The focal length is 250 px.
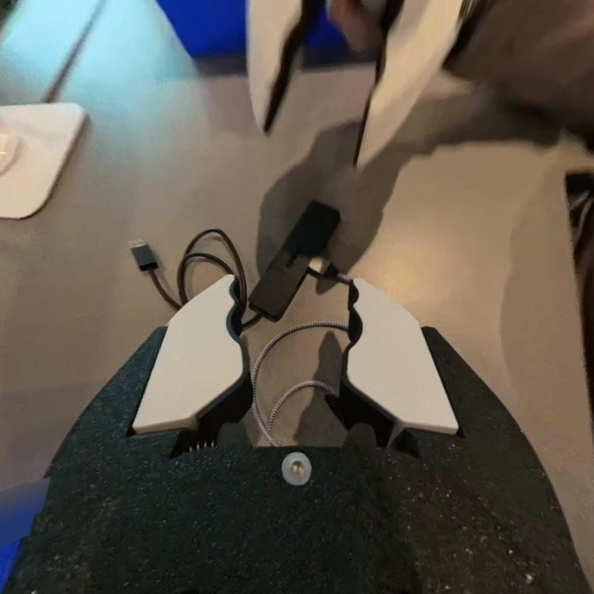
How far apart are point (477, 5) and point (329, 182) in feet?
0.445

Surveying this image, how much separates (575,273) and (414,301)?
0.415ft

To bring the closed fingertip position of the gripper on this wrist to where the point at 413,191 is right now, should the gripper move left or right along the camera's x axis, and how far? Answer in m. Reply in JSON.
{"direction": "right", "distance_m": 0.105}

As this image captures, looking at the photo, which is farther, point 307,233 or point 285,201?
point 285,201

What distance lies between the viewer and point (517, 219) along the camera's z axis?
7.94 inches

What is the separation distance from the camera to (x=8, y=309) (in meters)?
0.258

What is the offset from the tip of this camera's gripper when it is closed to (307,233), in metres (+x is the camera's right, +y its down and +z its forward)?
(0.010, -0.046, 0.075)

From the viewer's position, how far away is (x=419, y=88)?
10.2 cm

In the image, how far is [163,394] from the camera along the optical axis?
6.7 centimetres

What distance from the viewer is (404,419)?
61 millimetres

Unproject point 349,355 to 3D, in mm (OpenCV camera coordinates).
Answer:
(17, 19, 79)

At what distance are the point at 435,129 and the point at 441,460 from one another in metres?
0.285

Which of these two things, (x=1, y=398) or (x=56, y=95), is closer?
(x=1, y=398)

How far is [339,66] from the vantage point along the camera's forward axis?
10.87 inches

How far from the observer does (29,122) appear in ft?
1.076

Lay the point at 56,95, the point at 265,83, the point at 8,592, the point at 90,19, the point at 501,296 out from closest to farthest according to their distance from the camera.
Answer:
1. the point at 8,592
2. the point at 265,83
3. the point at 501,296
4. the point at 56,95
5. the point at 90,19

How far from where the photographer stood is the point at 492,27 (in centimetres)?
16.3

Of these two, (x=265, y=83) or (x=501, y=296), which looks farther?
(x=501, y=296)

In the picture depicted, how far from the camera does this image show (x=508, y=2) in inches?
6.06

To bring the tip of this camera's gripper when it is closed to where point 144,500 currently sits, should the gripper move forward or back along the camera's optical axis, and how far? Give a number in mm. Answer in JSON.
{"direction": "back", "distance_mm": 99}

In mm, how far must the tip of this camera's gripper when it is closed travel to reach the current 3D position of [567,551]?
123

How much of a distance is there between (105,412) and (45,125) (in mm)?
455

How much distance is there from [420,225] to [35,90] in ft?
1.795

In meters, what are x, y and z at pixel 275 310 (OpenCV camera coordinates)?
(-0.017, 0.011, 0.204)

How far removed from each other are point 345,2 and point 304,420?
265mm

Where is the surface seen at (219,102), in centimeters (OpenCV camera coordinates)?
(-9.0, -22.6, 29.0)

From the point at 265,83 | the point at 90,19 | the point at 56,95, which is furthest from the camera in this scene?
the point at 90,19
